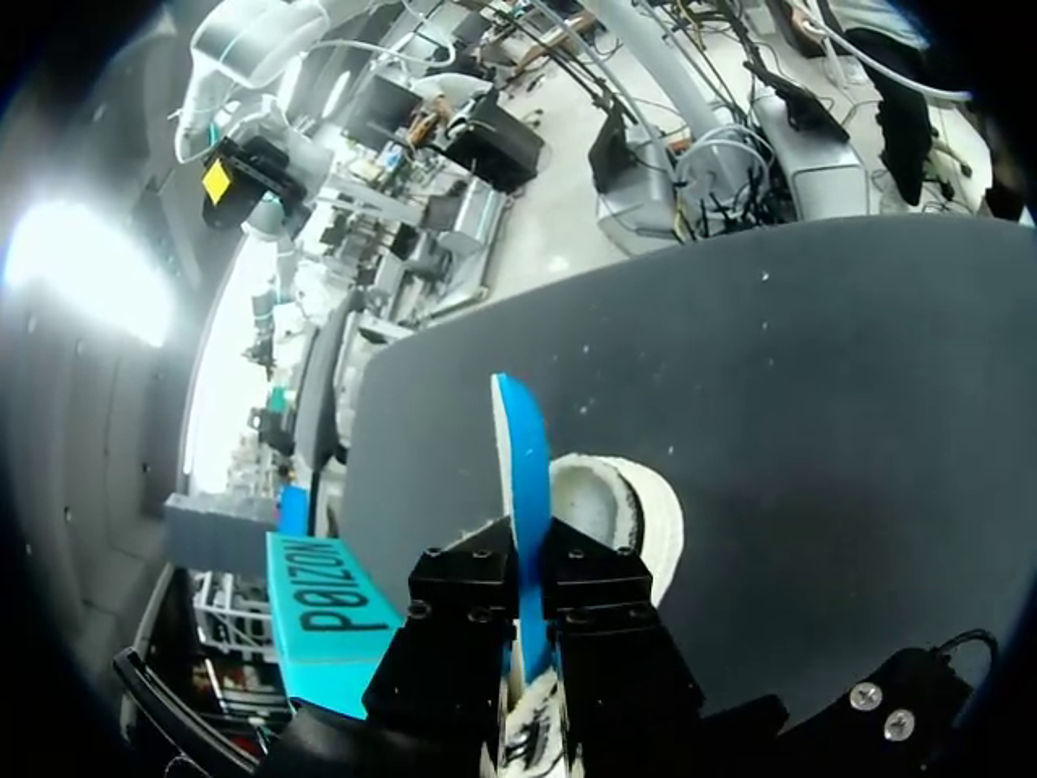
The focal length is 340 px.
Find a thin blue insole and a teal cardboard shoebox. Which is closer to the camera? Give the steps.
Thin blue insole: pixel (519, 470), depth ≈ 9.7 cm
Teal cardboard shoebox: pixel (324, 610), depth ≈ 29.0 cm
Compare the depths: 9.7 < 29.0
Answer: thin blue insole
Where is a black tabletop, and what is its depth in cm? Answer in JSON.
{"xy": [778, 375], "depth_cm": 13.3}
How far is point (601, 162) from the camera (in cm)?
73.5
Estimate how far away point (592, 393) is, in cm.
21.6
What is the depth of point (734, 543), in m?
0.13
